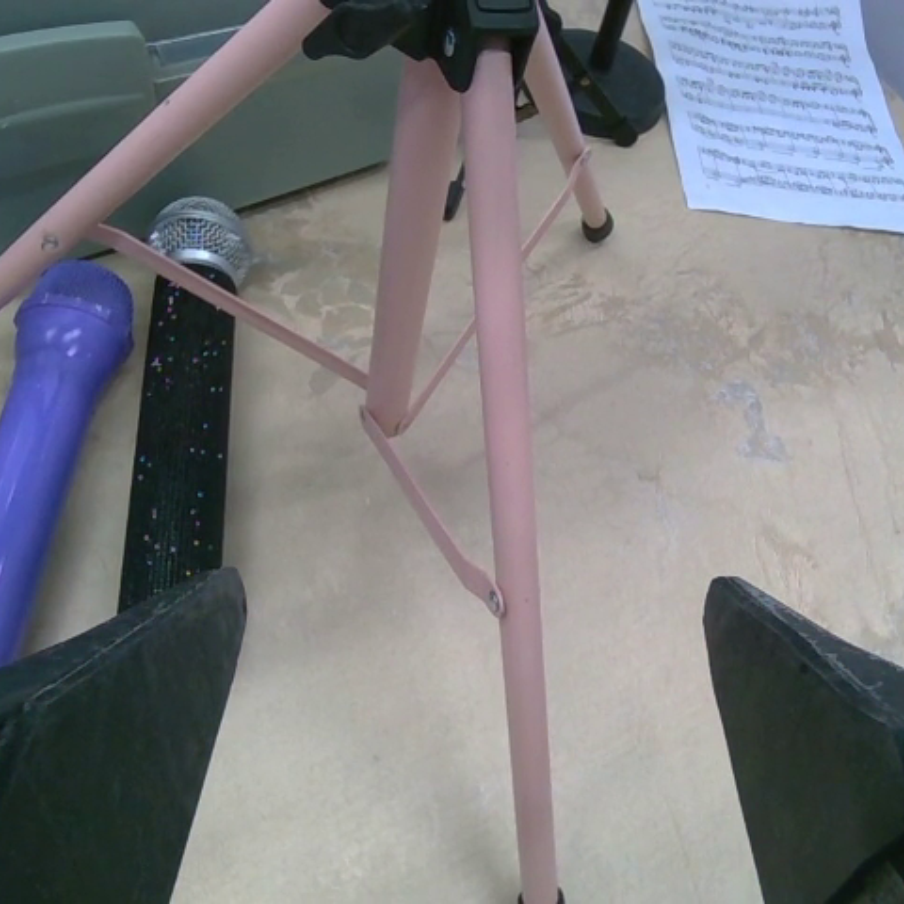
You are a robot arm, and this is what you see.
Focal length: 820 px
Which side edge of the image is the purple microphone at (x=72, y=321) close to, right or left? left
A vertical line sweeps across the photo from right to left. Which does it reach last, the pink metal tripod leg at (x=488, y=98) or the black microphone at (x=200, y=236)? the black microphone
If this photo were rotated a quarter turn clockwise, would the pink metal tripod leg at (x=488, y=98) end up below or above the purple microphone at (x=72, y=321)? below
Suppose the image is mirrored across its vertical midline. Is the black microphone at (x=200, y=236) then left or right of centre? right
